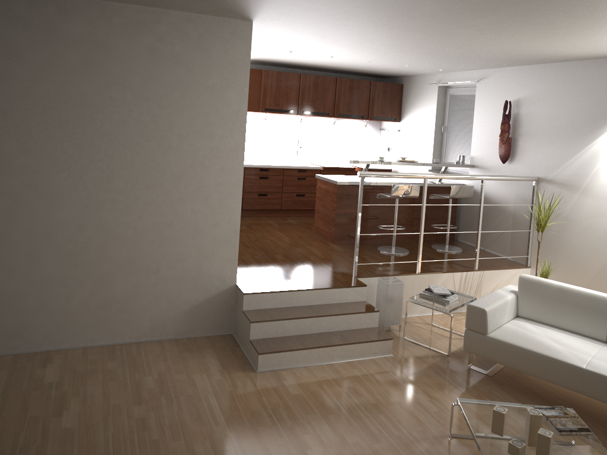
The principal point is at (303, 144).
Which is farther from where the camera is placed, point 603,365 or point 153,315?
point 153,315

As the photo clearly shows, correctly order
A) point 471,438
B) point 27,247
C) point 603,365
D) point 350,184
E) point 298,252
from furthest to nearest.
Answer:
point 350,184 → point 298,252 → point 27,247 → point 603,365 → point 471,438

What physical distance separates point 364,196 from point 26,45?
163 inches

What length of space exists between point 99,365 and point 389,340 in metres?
2.34

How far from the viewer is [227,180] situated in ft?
15.0

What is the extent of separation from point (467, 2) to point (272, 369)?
306 cm

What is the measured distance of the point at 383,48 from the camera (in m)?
5.65

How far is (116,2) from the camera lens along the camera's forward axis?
4.14 meters

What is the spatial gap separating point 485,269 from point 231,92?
345cm

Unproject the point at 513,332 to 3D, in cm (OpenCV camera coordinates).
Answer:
(167, 149, 413)

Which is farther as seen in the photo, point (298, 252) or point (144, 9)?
point (298, 252)

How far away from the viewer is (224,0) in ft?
12.5

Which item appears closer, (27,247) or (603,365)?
(603,365)

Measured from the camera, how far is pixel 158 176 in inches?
172

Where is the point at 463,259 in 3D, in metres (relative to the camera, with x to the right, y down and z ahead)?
(1.74, 1.26, 5.66)

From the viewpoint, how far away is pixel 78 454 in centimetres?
293

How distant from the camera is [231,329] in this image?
4694mm

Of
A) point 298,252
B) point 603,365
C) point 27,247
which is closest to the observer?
point 603,365

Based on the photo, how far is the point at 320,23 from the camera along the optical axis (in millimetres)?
4457

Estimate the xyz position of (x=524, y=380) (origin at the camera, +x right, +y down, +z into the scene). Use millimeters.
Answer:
(1779, 1899, 4183)

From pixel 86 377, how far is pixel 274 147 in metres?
5.15

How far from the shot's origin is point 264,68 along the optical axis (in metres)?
8.40

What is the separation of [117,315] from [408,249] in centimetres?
359
